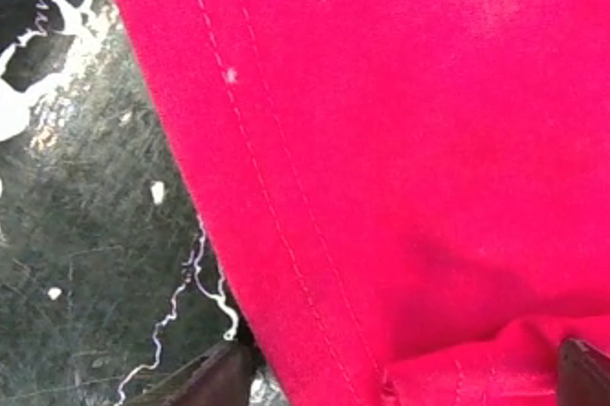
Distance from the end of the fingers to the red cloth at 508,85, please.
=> 59 mm
